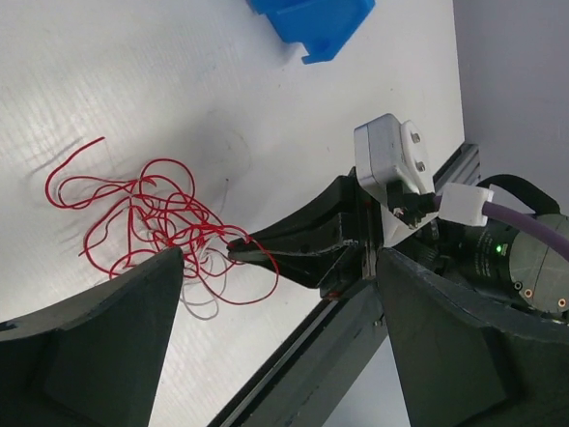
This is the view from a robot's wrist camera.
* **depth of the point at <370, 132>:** 20.9 cm
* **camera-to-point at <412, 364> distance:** 11.1 cm
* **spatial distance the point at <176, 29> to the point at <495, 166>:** 70.4 cm
